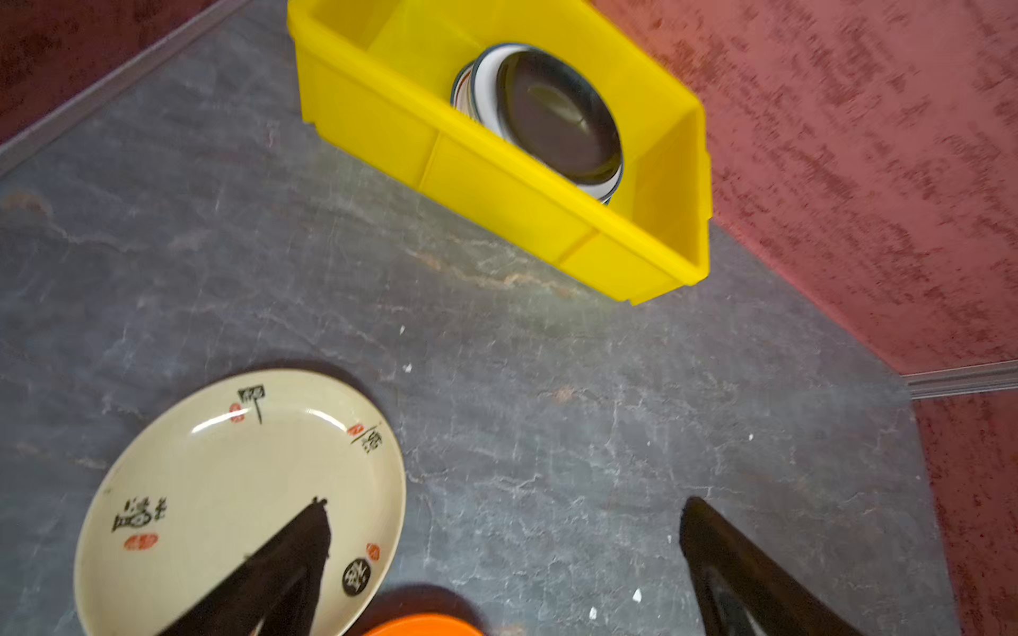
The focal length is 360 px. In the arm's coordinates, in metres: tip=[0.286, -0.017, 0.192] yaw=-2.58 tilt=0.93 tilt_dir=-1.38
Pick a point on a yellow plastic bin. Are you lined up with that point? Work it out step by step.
Yellow plastic bin: at (362, 96)
Going straight down, the gripper lands at: (387, 492)
Offset right in the picture ≈ -0.055 m
Offset up in the picture ≈ 0.235 m
Picture right, in the arm's axes = (cos(yaw), sin(yaw)) = (cos(-2.58), sin(-2.58)) = (-0.846, -0.533)
Picture up, in the arm's axes = (-sin(yaw), cos(yaw)) = (0.533, -0.846)
Move = offset right × picture right + offset up × picture up = -0.055 × (-0.846, -0.533) + 0.235 × (0.533, -0.846) = (0.172, -0.169) m
New position = tip + move = (0.286, -0.017) + (0.172, -0.169) = (0.458, -0.186) m
Length of the move = √(0.172² + (-0.169)²) = 0.241 m
Lined up (within 0.02 m)? 0.241 ≥ 0.02, so no
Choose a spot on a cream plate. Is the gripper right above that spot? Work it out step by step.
Cream plate: at (273, 440)
Going straight down, the gripper lands at: (387, 492)
Offset right in the picture ≈ -0.071 m
Offset up in the picture ≈ 0.028 m
Picture right, in the arm's axes = (cos(yaw), sin(yaw)) = (cos(-2.58), sin(-2.58)) = (-0.846, -0.533)
Picture up, in the arm's axes = (-sin(yaw), cos(yaw)) = (0.533, -0.846)
Move = offset right × picture right + offset up × picture up = -0.071 × (-0.846, -0.533) + 0.028 × (0.533, -0.846) = (0.075, 0.014) m
New position = tip + move = (0.286, -0.017) + (0.075, 0.014) = (0.361, -0.003) m
Length of the move = √(0.075² + 0.014²) = 0.076 m
Lined up (within 0.02 m)? 0.076 ≥ 0.02, so no
